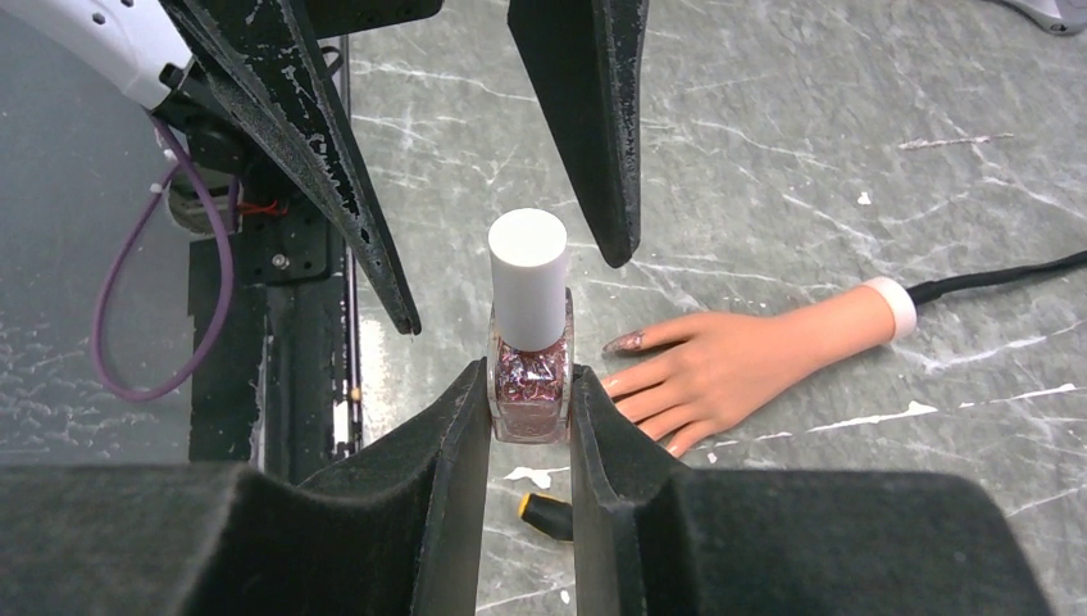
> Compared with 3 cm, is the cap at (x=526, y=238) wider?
No
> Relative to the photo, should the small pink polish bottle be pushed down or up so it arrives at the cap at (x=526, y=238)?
Up
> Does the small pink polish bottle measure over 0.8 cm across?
Yes
